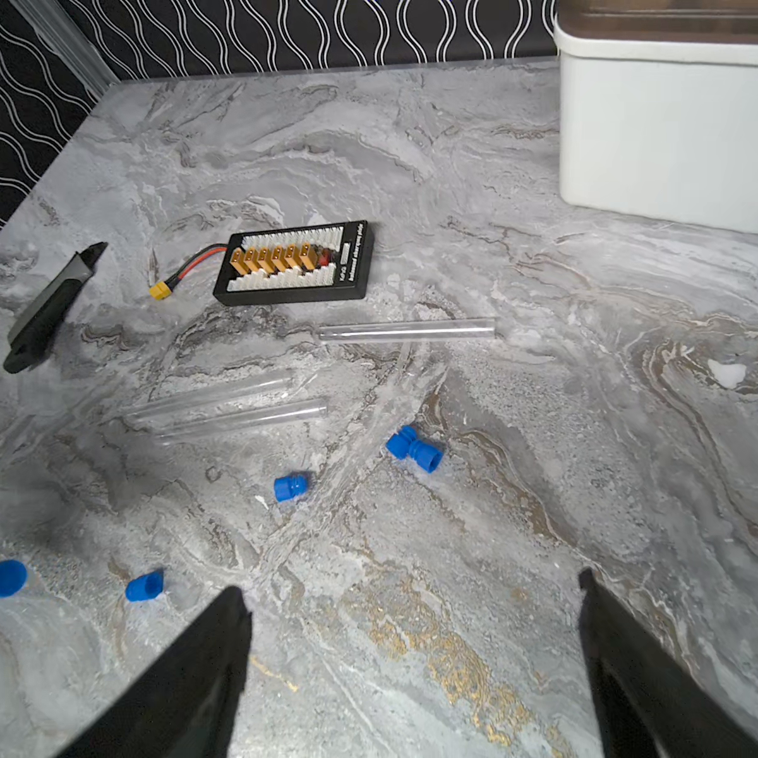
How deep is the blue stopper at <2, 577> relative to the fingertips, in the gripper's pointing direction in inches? 3.0
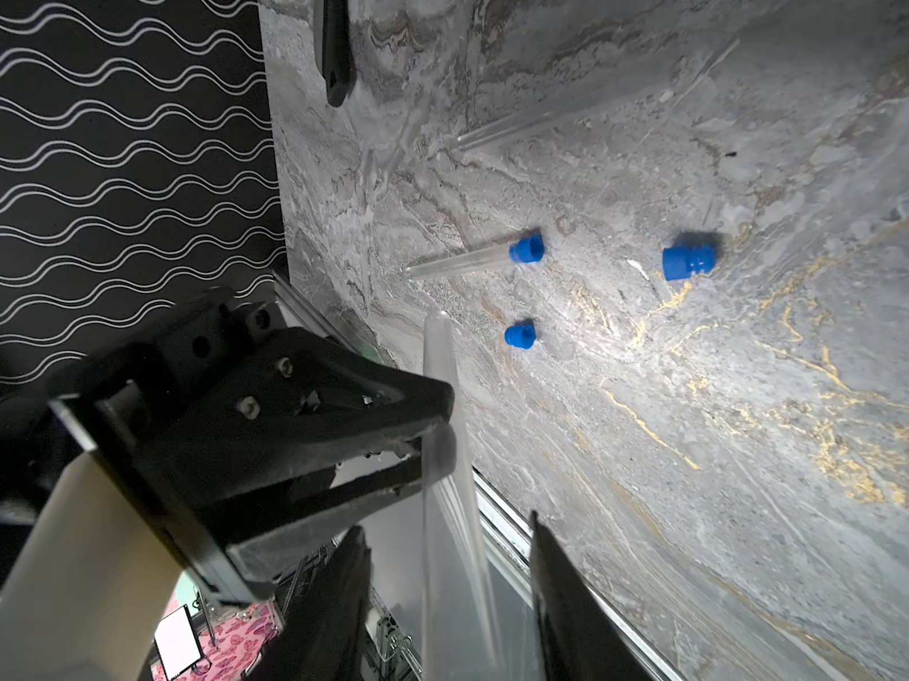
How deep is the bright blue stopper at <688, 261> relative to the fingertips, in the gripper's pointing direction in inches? 4.6
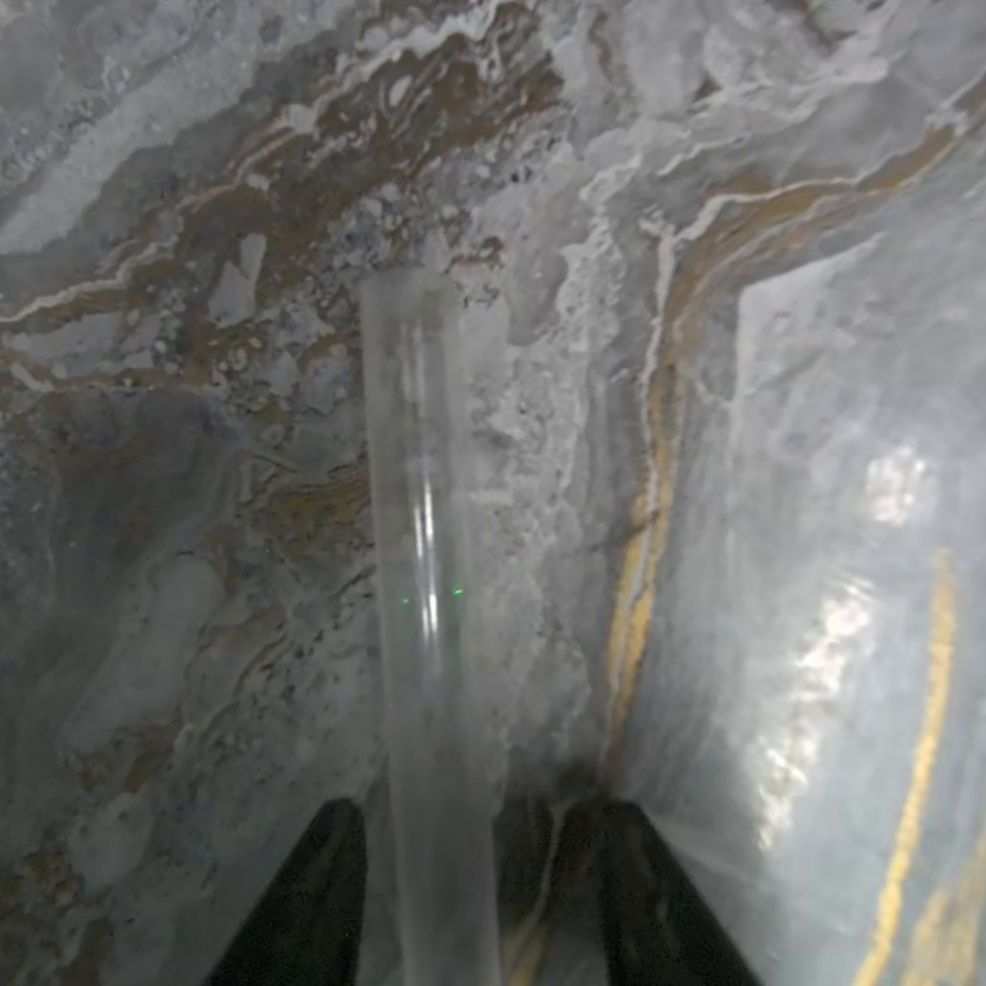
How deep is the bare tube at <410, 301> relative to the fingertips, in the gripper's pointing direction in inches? 1.6
